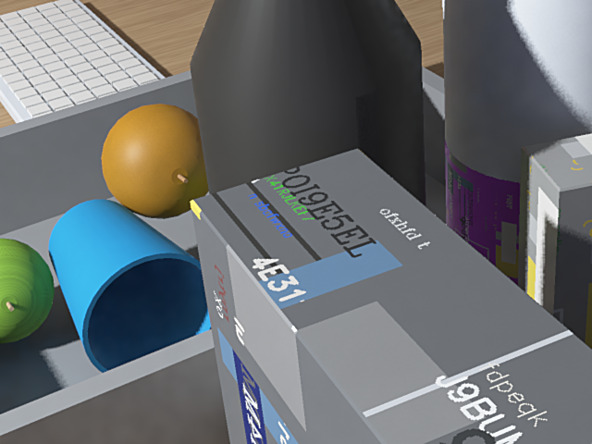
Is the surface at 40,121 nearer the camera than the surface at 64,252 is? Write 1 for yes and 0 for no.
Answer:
0
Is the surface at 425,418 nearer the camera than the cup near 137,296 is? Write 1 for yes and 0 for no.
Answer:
1
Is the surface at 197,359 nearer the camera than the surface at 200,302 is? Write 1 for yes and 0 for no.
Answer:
1
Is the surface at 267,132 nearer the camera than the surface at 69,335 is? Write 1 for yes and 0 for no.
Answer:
1
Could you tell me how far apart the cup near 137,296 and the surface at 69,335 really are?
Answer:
Approximately 4.7 cm
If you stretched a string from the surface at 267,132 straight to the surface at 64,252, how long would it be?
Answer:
Approximately 27.3 cm
